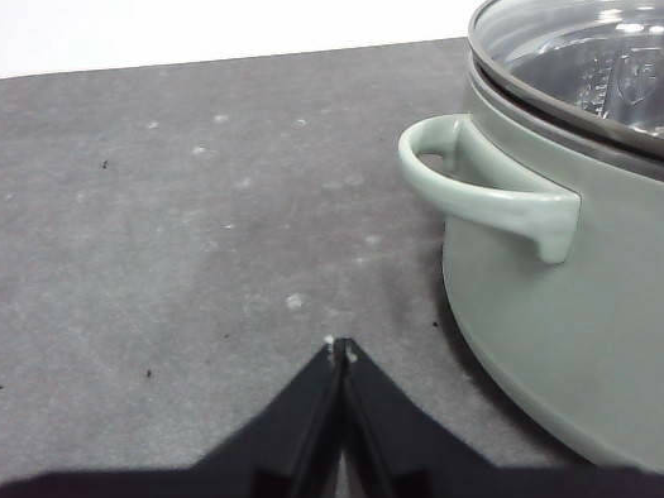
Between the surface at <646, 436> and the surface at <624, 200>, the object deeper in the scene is the surface at <646, 436>.
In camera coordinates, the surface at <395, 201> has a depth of 411 mm.
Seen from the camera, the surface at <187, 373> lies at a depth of 285 mm.
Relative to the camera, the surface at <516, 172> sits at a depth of 185 mm.
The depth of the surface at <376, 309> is 317 mm.
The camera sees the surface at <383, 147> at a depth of 488 mm.
